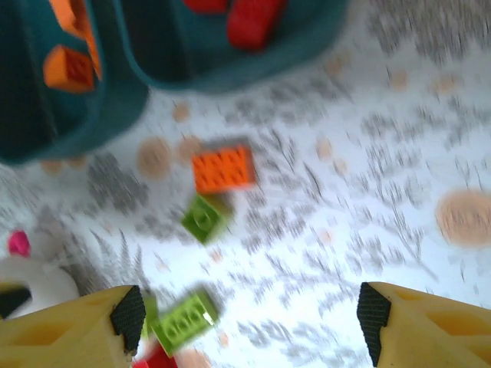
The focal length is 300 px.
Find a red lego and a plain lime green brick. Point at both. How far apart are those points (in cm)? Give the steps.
Red lego: pixel (253, 19), depth: about 22.6 cm
Plain lime green brick: pixel (207, 216), depth: about 24.5 cm
Offset across the image: about 15.6 cm
Depth offset = 24.5 - 22.6 = 1.9 cm
Total distance = sqrt(offset across the image^2 + depth offset^2) = sqrt(15.6^2 + 1.9^2) = 15.7 cm
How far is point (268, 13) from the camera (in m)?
0.22
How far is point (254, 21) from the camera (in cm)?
22.5
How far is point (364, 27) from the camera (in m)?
0.22
